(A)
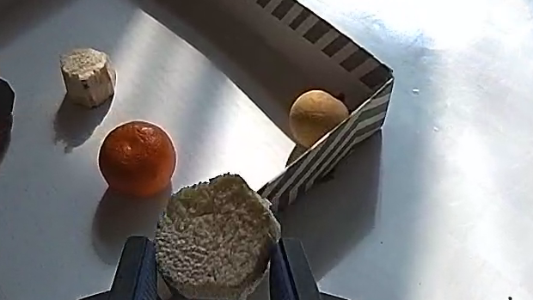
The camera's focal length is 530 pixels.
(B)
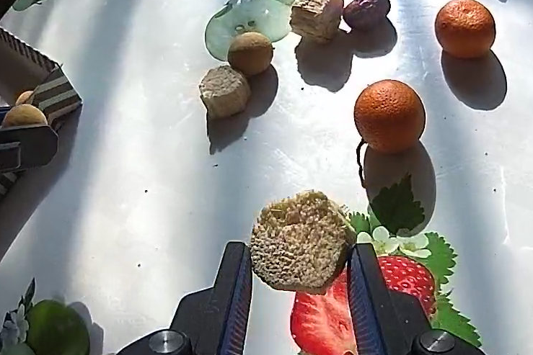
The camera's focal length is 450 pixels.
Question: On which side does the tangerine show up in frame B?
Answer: Right

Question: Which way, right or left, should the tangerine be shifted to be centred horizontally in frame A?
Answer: Right

